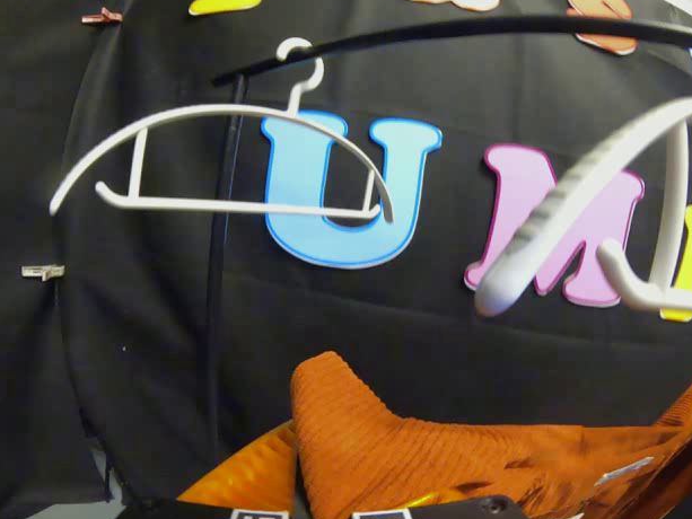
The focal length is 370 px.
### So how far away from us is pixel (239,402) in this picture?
Around 684 mm.

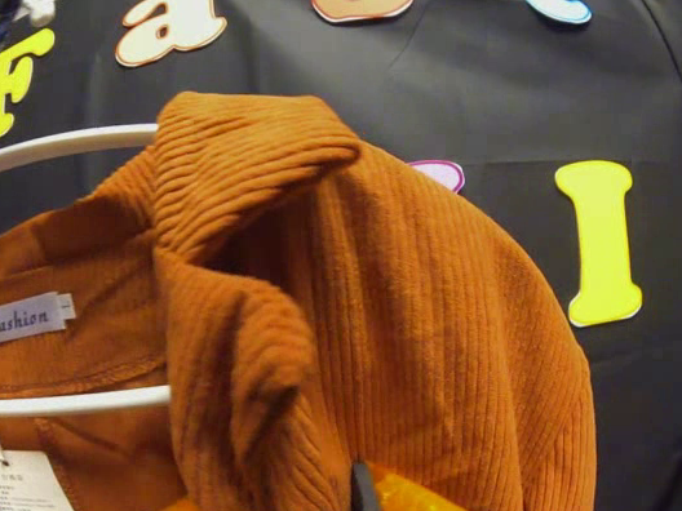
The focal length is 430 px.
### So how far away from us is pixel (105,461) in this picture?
Around 119 mm.

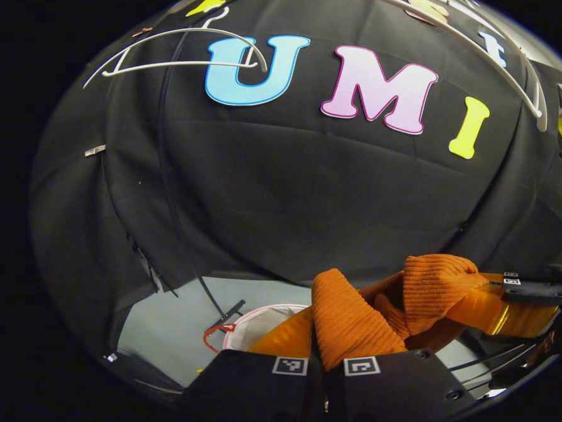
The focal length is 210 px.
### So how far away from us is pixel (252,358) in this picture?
Around 70 mm.

